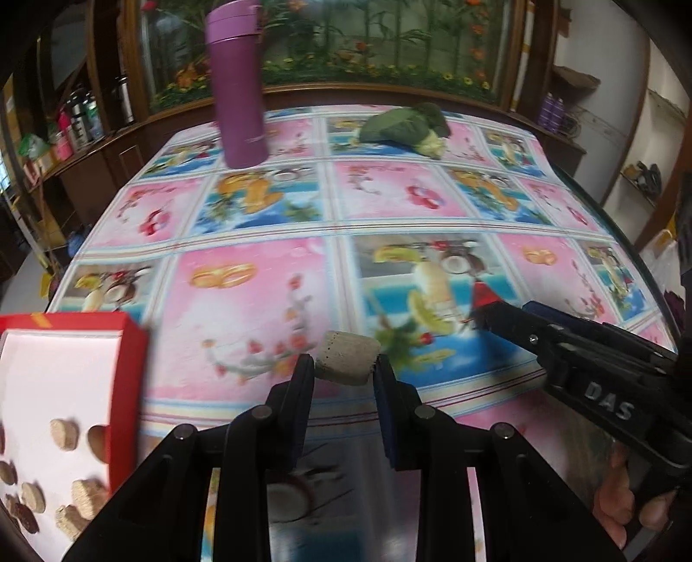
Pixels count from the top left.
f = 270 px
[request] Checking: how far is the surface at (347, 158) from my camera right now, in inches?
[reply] ~12.6 in
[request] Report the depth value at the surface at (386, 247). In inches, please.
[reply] ~8.2 in
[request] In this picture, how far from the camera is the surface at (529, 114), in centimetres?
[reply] ~96.7 cm
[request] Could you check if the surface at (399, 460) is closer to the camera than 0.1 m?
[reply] yep
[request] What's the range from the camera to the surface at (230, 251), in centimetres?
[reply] ~20.3 cm
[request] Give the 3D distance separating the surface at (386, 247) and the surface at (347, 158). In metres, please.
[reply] ~0.181 m
